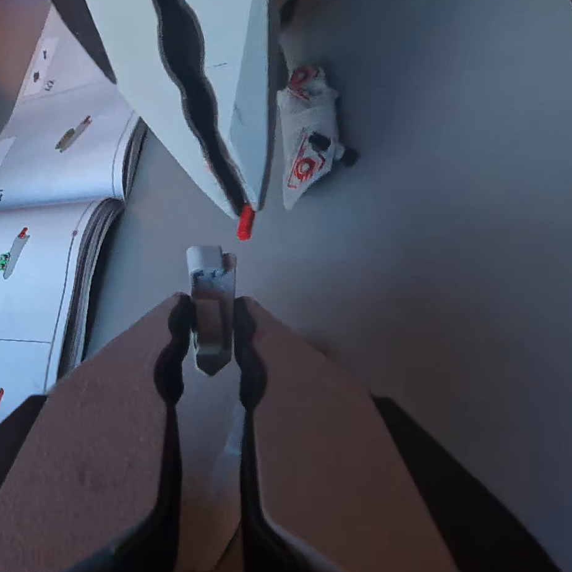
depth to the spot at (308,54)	279 mm
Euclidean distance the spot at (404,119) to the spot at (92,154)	167 mm
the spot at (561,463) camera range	164 mm
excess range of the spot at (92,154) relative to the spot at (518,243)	82 mm
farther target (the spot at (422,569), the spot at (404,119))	the spot at (404,119)
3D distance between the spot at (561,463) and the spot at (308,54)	222 mm
